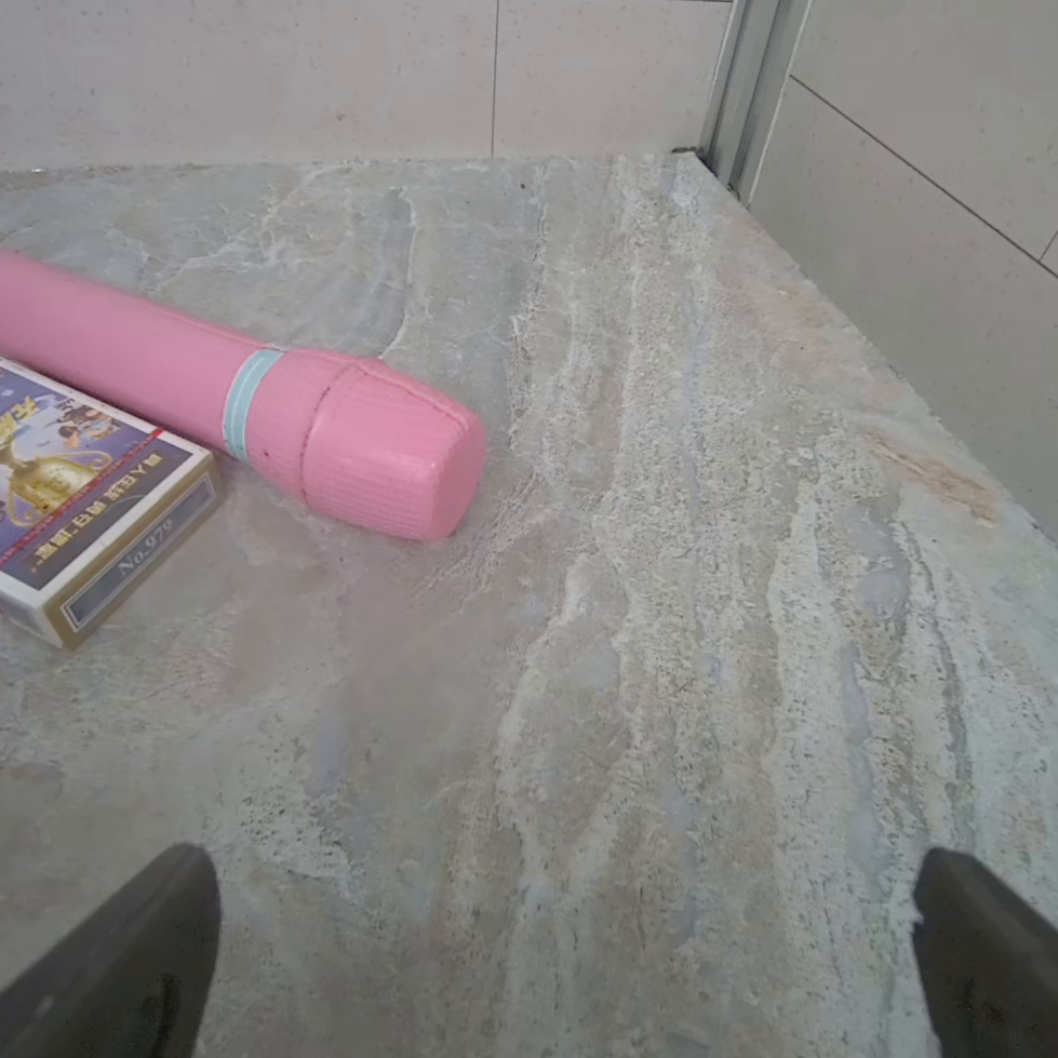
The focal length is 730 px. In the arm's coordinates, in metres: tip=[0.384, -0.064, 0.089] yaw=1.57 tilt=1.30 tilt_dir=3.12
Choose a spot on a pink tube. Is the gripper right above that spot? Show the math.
Pink tube: pixel (353, 434)
Where the gripper would land: (533, 1035)
Offset right in the image ≈ -0.056 m
Offset up in the image ≈ 0.114 m
Image right, in the arm's axes = (cos(yaw), sin(yaw)) = (cos(1.57), sin(1.57)) = (0.001, 1.000)
Image up, in the arm's axes = (-sin(yaw), cos(yaw)) = (-1.000, 0.001)
Move = offset right × image right + offset up × image up = -0.056 × (0.001, 1.000) + 0.114 × (-1.000, 0.001) = (-0.114, -0.056) m
New position = tip + move = (0.384, -0.064) + (-0.114, -0.056) = (0.270, -0.120) m
Distance to move = √((-0.114)² + (-0.056)²) = 0.127 m
Lined up (within 0.02 m)? 0.127 ≥ 0.02, so no
